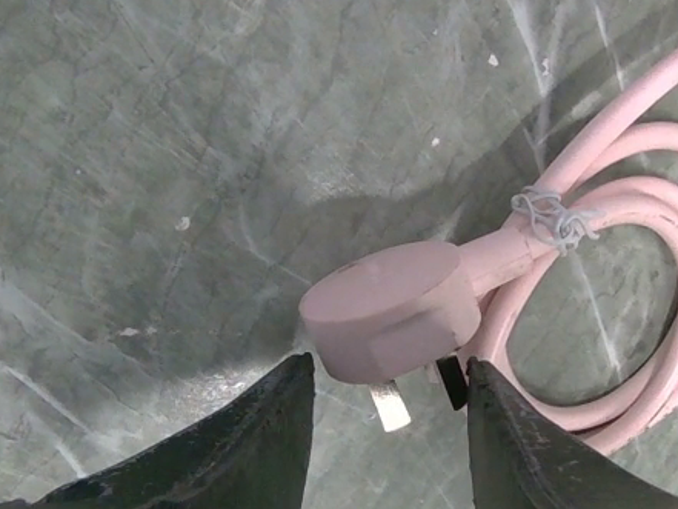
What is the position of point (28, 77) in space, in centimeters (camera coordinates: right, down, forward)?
(-5.6, -3.2, 13.0)

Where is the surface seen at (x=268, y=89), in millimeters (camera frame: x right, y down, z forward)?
(-14, -34, 142)

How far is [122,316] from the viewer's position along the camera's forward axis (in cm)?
14.7

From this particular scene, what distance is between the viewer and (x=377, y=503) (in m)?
0.18

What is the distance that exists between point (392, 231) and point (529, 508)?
0.322ft

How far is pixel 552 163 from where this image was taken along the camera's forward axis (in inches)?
6.30

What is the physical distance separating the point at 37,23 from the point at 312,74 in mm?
51

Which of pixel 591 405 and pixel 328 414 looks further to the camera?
pixel 591 405

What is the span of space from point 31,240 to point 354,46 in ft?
0.25

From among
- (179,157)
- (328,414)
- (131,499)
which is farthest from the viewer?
(328,414)

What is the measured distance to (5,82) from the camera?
12.9cm

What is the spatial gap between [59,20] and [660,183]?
14.6 cm

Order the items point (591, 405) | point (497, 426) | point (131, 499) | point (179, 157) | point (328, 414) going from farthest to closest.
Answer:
point (591, 405)
point (328, 414)
point (179, 157)
point (497, 426)
point (131, 499)

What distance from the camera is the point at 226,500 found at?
80mm

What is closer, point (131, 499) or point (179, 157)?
point (131, 499)

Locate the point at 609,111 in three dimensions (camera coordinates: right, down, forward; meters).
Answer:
(0.065, -0.034, 0.154)

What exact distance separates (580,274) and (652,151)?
0.128 ft

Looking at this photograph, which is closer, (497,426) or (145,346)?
(497,426)

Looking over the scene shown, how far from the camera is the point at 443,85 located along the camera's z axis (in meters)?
0.15

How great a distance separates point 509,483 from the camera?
0.08 m

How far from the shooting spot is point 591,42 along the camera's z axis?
160 mm

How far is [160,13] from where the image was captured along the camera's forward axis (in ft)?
0.43

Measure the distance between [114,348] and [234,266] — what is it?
31 millimetres
